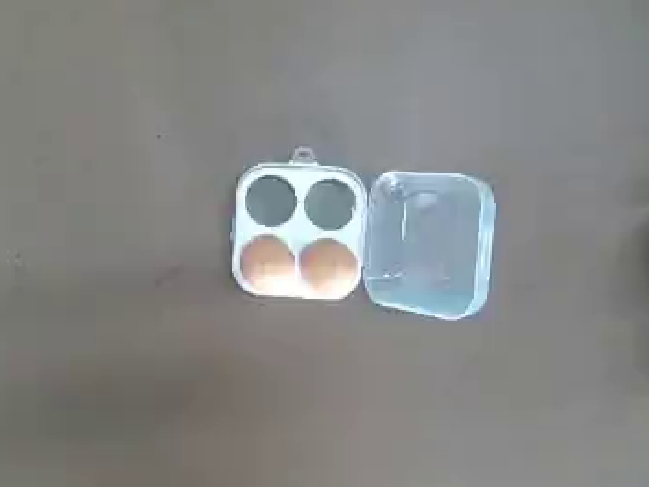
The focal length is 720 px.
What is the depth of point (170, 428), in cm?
59.5
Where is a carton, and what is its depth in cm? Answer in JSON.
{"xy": [360, 237], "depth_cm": 55.5}
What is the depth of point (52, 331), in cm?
59.1
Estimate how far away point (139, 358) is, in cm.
59.1
